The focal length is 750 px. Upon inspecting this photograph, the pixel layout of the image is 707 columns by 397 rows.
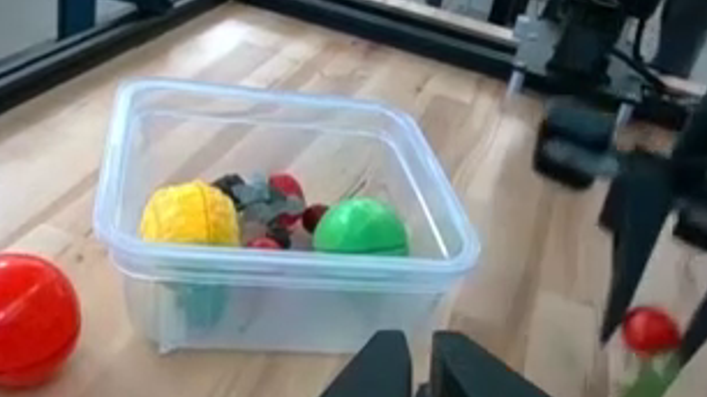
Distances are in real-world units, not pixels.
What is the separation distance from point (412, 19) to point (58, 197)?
473 millimetres

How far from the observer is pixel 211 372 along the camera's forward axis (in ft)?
1.053

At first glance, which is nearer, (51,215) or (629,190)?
(629,190)

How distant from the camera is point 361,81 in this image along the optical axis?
65.7 cm

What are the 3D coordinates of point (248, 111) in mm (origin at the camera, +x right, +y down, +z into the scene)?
(-60, -49, 433)

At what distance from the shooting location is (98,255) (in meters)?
0.376

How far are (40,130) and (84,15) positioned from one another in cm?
21.4

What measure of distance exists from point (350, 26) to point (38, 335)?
545 millimetres

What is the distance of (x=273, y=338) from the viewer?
0.334 meters

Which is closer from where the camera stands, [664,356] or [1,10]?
[664,356]

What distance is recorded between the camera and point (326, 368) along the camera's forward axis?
13.25 inches

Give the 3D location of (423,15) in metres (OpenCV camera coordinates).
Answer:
(0.076, -0.197, 0.816)

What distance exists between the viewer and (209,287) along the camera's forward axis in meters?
0.308

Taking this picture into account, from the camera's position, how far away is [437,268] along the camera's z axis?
0.309 metres

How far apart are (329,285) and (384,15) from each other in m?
0.540

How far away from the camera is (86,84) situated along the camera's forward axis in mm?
545

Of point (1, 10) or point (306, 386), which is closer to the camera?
point (306, 386)
